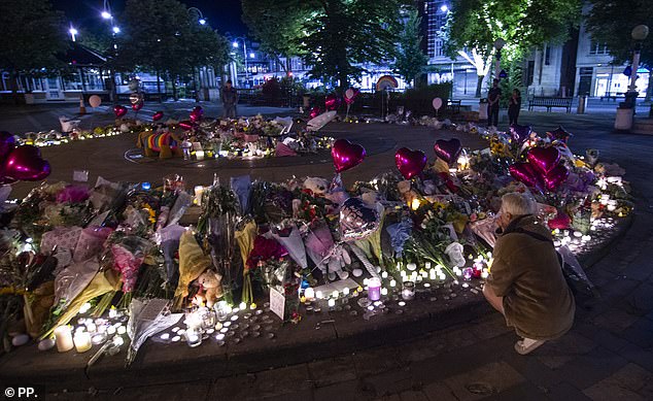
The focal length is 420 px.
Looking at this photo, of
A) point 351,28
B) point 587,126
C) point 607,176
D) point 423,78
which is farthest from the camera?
point 423,78

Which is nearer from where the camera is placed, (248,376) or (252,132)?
(248,376)

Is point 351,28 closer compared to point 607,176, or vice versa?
point 607,176

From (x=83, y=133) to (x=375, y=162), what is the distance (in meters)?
11.2

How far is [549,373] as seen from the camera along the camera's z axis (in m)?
3.29

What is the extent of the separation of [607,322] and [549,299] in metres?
1.35

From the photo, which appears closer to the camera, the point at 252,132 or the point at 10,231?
the point at 10,231

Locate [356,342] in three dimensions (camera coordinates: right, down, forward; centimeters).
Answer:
(27, 125, 366)

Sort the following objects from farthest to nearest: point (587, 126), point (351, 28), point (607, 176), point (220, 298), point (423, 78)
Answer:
point (423, 78) > point (351, 28) > point (587, 126) > point (607, 176) > point (220, 298)

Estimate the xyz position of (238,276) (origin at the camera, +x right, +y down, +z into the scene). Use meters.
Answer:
(-0.92, 0.80, 4.35)

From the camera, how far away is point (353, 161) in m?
5.62

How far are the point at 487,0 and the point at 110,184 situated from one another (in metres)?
28.6

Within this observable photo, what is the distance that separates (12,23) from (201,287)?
1396 inches

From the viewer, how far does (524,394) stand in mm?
3078

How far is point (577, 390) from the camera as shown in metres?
3.10

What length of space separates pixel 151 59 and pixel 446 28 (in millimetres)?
26879

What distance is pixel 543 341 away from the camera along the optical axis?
3.32m

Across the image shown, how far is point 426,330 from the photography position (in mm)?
3914

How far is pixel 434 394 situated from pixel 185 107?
31.5 metres

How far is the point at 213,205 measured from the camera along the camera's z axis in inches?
201

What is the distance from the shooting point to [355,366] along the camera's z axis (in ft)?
11.3

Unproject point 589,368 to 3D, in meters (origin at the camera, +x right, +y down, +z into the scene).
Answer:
(2.12, 1.35, 3.34)

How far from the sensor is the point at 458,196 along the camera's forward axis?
5977mm
